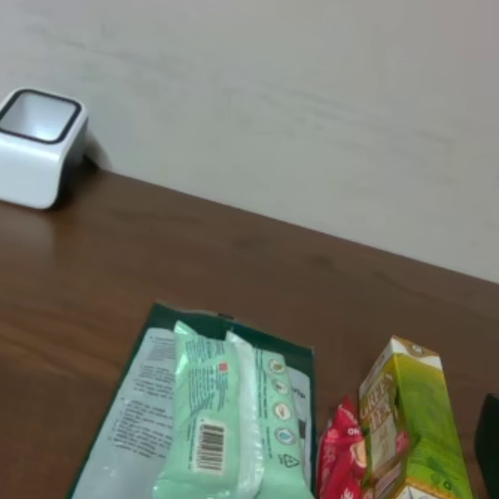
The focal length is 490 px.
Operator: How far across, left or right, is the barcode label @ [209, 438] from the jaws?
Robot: 9 mm left
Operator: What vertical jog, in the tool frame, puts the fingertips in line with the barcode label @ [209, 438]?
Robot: 122 mm down
